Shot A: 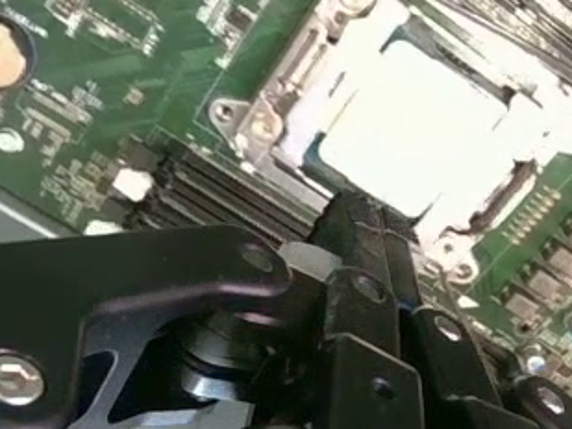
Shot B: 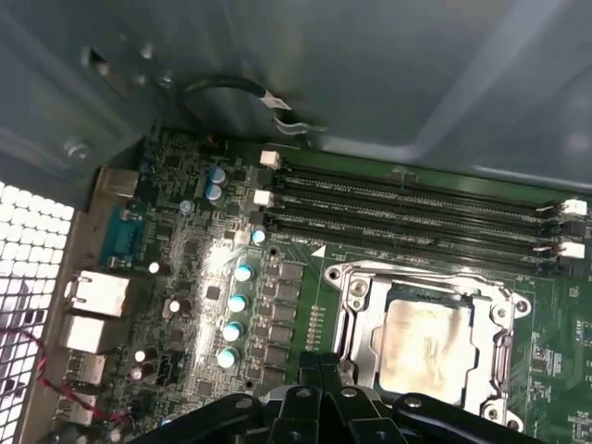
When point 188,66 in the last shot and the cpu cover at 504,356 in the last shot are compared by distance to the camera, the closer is point 188,66 in the last shot.
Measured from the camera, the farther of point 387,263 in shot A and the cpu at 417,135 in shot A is the cpu at 417,135 in shot A.
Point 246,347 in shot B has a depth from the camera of 18.2 cm.
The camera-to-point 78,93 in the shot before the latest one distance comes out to 23.1 cm.
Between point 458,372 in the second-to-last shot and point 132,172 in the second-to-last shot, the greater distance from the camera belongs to point 132,172 in the second-to-last shot.
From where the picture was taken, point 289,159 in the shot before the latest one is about 22.7 cm away.
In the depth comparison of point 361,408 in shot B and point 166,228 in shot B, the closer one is point 361,408 in shot B.
